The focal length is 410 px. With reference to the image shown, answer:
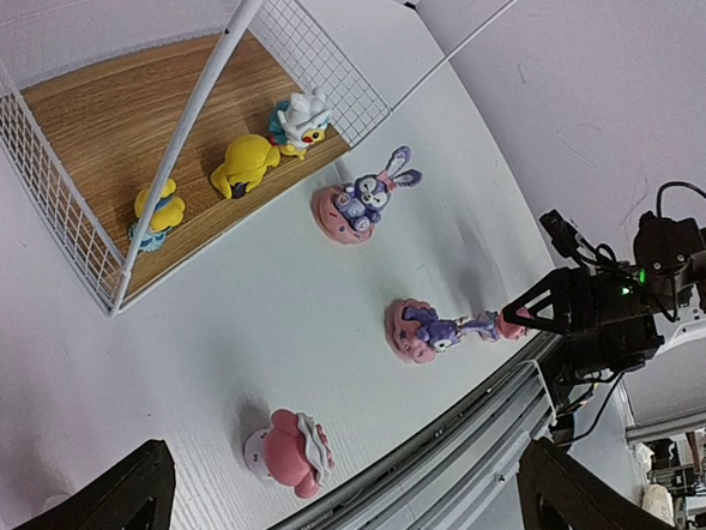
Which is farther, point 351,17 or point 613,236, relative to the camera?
point 613,236

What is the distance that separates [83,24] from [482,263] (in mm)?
544

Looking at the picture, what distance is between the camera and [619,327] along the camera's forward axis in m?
0.471

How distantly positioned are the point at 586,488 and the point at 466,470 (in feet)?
1.111

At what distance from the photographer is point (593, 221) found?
2.169ft

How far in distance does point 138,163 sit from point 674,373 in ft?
2.881

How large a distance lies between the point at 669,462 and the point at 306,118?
3.264m

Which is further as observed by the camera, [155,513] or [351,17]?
[351,17]

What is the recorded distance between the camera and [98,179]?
246 millimetres

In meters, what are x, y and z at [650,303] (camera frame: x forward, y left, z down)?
(0.331, -0.296, 0.040)

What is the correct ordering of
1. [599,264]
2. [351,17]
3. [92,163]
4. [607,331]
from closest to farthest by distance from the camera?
[92,163]
[599,264]
[607,331]
[351,17]

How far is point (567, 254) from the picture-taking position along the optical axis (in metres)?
0.415

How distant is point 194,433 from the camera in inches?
9.44

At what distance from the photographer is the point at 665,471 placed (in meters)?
1.810

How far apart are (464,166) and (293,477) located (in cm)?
51.9

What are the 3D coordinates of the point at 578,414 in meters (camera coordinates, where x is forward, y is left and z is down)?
(0.533, -0.346, 0.229)

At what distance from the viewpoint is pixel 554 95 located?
0.665 m

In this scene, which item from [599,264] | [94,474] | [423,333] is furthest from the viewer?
[599,264]

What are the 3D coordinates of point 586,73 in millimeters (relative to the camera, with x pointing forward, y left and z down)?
(611, -432, -350)

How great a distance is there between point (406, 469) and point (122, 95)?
39.8cm

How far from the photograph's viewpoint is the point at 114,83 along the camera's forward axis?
27.9 centimetres

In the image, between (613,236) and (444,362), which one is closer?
(444,362)

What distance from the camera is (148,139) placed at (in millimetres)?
281
